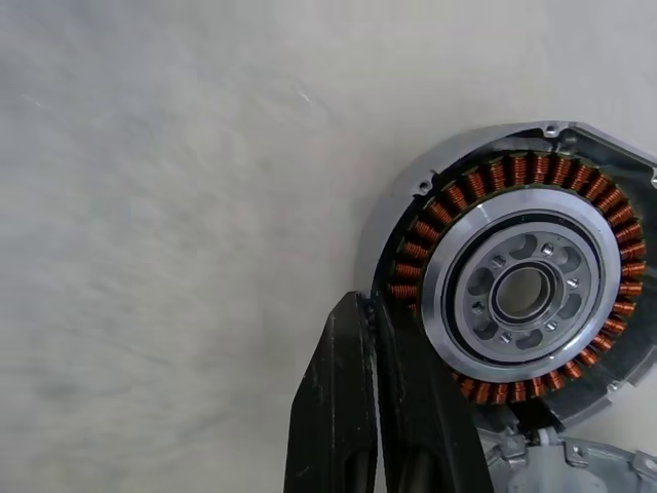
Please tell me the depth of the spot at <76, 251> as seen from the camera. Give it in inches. Roughly 4.3 inches.
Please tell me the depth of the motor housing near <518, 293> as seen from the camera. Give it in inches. Roughly 4.2 inches.
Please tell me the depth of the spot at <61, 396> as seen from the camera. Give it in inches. Roughly 4.4 inches.
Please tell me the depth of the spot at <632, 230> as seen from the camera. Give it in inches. Roughly 4.0 inches.
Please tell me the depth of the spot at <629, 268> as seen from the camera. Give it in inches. Roughly 4.2 inches.
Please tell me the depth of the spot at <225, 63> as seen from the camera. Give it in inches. Roughly 4.5 inches.
